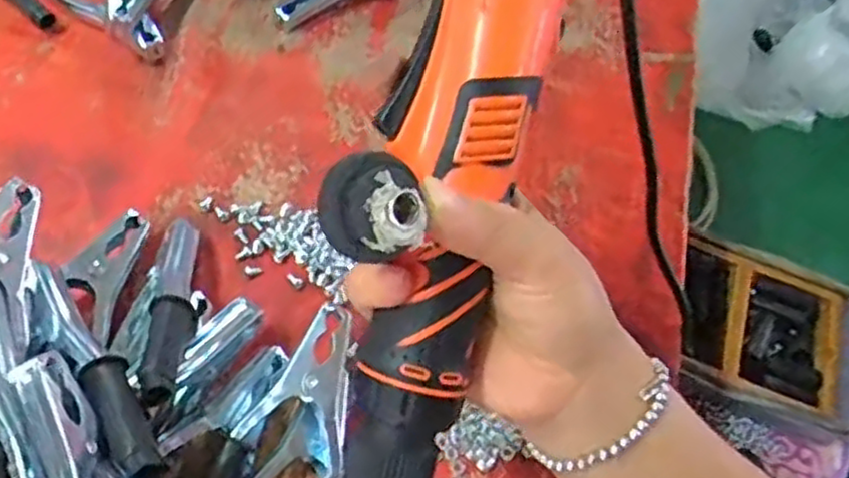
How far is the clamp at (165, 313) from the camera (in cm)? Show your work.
Opposite edges: (187, 220), (157, 405)
Physical size ≈ 10.8 cm
Size in the image = sqrt((187 - 157)^2 + (405 - 220)^2) = 187 px
Focal length ≈ 730 px
Distance from the camera = focal length * physical size / size in the image = 730 * 10.8 / 187 = 42.2 cm
